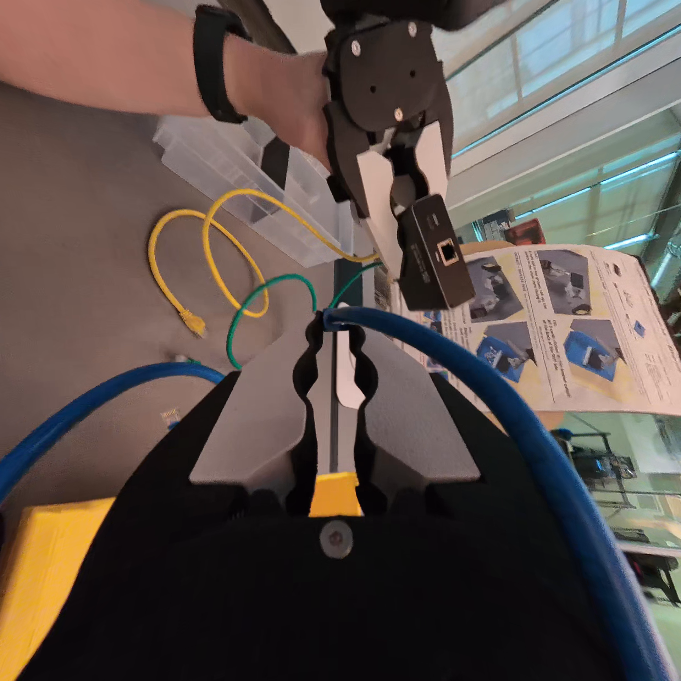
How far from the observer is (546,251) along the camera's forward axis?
1.603 feet

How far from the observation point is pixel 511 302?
1.530 ft

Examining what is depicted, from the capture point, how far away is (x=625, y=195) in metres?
3.589

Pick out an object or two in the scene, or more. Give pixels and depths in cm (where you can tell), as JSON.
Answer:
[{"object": "yellow cord", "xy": [211, 261]}, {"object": "grey table", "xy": [73, 221], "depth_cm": 26.9}, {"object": "blue cord", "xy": [460, 372]}]

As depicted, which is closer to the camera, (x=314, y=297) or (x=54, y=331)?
(x=54, y=331)

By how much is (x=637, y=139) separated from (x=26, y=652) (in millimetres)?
4241

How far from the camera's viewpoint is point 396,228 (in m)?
0.222

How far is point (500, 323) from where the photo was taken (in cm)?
46.0

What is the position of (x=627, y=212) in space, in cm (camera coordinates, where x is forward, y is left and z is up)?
(382.9, -384.8, 171.4)

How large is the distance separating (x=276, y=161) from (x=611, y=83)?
3.687 metres

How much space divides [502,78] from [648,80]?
1.160 meters

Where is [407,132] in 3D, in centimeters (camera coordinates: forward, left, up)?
(21.2, -4.9, 15.4)

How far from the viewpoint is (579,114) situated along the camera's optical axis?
8.638ft

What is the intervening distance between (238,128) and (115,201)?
11.16 inches

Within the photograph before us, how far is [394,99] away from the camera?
18.3cm

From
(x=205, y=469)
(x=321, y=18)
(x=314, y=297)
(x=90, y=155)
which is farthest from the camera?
(x=321, y=18)

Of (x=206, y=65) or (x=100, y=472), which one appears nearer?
(x=206, y=65)

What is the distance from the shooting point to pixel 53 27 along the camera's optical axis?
7.50 inches
